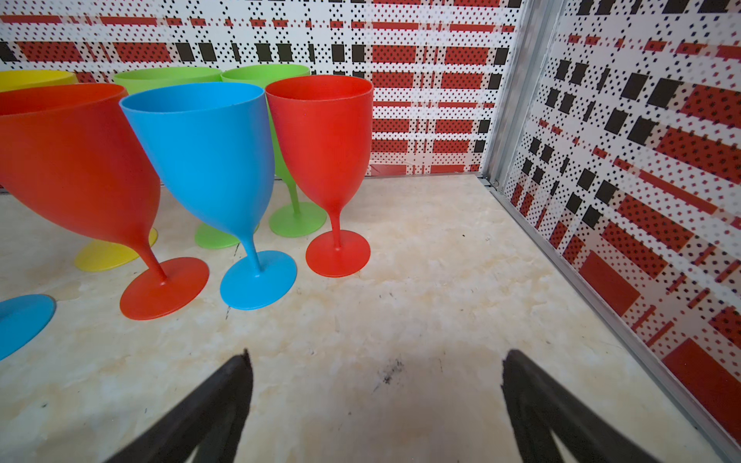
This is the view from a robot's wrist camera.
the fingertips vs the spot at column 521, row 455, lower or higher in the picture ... higher
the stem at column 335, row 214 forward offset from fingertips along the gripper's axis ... 7.0 in
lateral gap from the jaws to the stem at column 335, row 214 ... left 1.5 in
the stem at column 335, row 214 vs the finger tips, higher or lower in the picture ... higher
